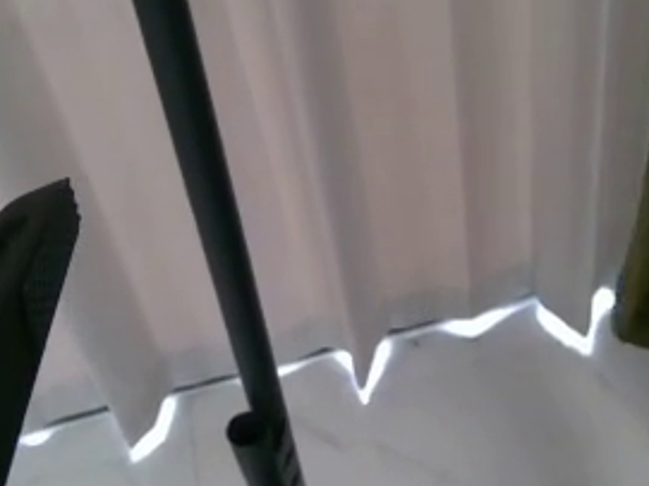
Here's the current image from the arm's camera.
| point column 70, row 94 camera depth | 107.1 centimetres |
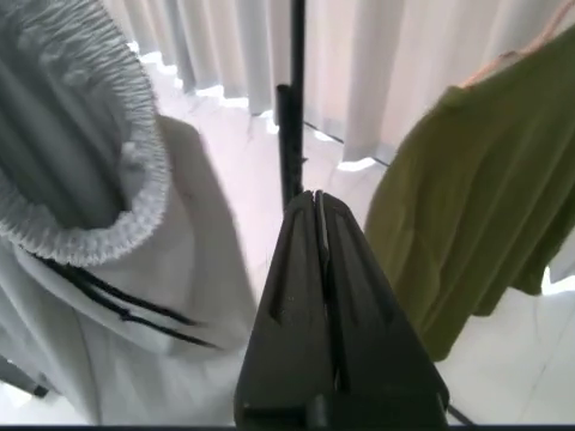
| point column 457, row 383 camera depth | 103.8 centimetres |
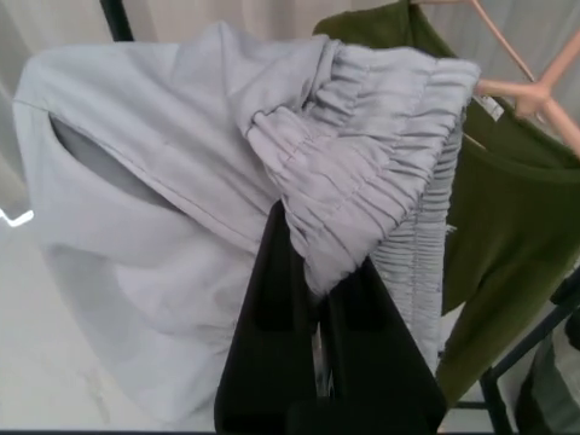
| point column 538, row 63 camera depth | 116.3 centimetres |
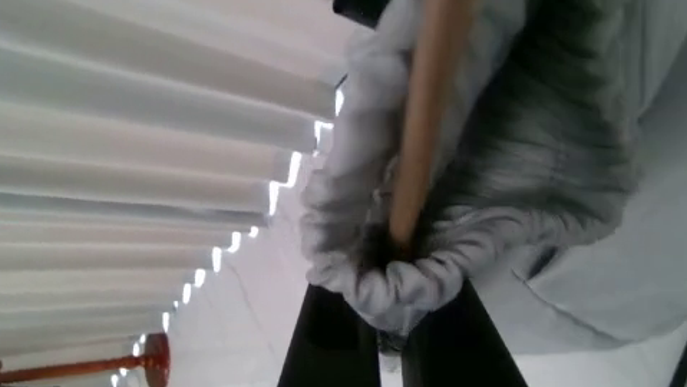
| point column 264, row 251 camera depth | 189.0 centimetres |
